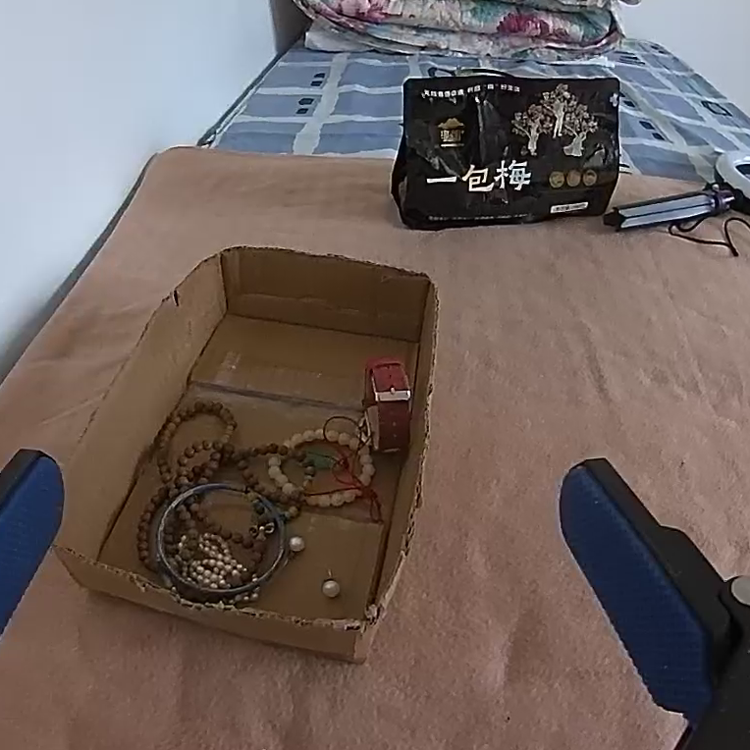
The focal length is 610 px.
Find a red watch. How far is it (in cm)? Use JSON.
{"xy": [390, 405], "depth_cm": 33.1}
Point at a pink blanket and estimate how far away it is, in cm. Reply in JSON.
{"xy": [599, 442], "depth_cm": 35.8}
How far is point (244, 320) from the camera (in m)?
0.47
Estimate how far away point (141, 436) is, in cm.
35.8
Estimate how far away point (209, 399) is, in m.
0.41
